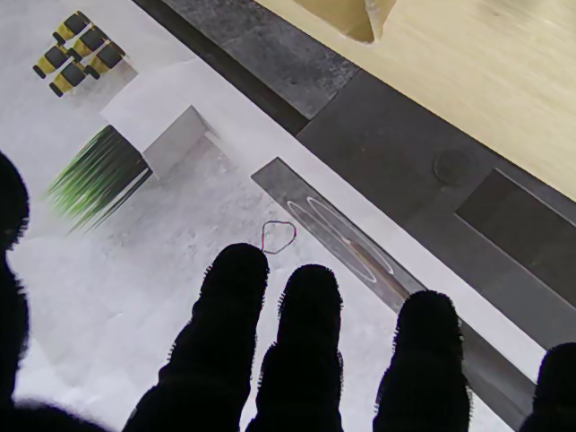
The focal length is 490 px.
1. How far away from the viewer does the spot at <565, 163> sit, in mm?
Close to 305 millimeters.
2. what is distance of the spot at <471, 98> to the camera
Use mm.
The depth is 313 millimeters.
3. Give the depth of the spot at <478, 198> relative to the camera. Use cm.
Approximately 45.6 centimeters.
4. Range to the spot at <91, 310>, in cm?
I'd say 49.7 centimeters.
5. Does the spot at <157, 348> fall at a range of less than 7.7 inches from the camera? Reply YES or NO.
NO
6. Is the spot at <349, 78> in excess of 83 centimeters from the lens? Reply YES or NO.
NO
